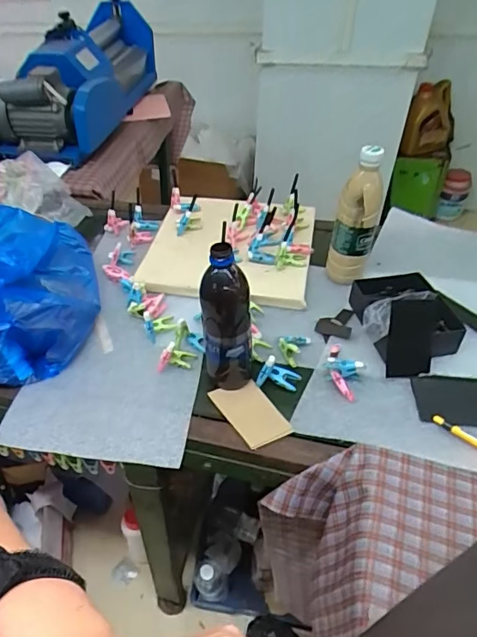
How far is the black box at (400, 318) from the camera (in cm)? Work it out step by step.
Opposite edges: (376, 277), (426, 373)
Physical span ≈ 15.9 cm
Span in the image = sqrt((426 - 376)^2 + (373 - 277)^2) = 108 px
Focal length ≈ 480 px
Depth = focal length * physical span / span in the image = 480 * 15.9 / 108 = 70.7 cm
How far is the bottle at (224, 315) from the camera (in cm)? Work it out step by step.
Opposite edges: (222, 241), (228, 389)
Physical span ≈ 19.6 cm
Span in the image = sqrt((228 - 222)^2 + (389 - 241)^2) = 148 px
Depth = focal length * physical span / span in the image = 480 * 19.6 / 148 = 63.6 cm
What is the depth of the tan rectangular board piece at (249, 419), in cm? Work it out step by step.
Opposite edges: (220, 388), (266, 445)
Physical span ≈ 9.9 cm
Span in the image = sqrt((266 - 220)^2 + (445 - 388)^2) = 73 px
Depth = focal length * physical span / span in the image = 480 * 9.9 / 73 = 65.1 cm
